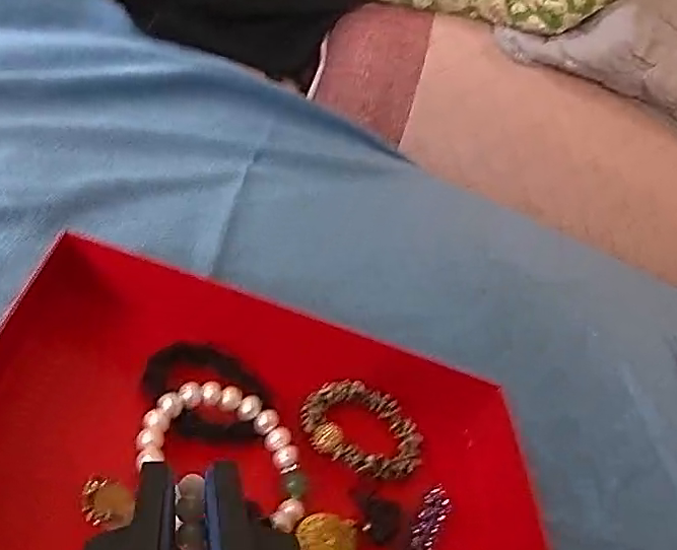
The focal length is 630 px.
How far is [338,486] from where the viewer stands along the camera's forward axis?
0.258 metres

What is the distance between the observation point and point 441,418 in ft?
1.074

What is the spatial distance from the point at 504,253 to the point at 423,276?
14.9 cm

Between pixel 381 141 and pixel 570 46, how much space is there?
28.1 centimetres

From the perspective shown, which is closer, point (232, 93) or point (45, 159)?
point (45, 159)

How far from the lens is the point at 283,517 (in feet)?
0.731

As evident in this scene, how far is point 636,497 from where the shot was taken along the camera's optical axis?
35.9 cm

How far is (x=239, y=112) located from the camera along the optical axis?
565 mm

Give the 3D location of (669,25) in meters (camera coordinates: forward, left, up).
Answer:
(0.713, -0.465, 0.333)

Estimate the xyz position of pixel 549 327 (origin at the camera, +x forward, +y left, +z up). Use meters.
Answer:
(0.492, -0.176, -0.040)

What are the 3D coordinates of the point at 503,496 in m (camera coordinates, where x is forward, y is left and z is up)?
(0.277, -0.083, -0.102)

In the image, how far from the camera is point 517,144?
722mm

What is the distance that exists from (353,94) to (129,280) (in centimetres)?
49.2

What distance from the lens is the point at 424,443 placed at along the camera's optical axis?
1.010 ft

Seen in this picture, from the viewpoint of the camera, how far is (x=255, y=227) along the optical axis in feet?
1.358

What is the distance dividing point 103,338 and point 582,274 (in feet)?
1.707

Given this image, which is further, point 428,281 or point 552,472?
point 428,281

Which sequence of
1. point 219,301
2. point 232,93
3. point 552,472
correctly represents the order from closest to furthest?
point 219,301
point 552,472
point 232,93

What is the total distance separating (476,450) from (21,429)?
22.4 cm

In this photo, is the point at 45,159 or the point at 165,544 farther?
the point at 45,159

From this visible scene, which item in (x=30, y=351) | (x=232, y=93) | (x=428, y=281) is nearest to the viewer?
(x=30, y=351)

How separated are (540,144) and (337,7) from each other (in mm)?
288

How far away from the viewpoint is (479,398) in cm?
32.4
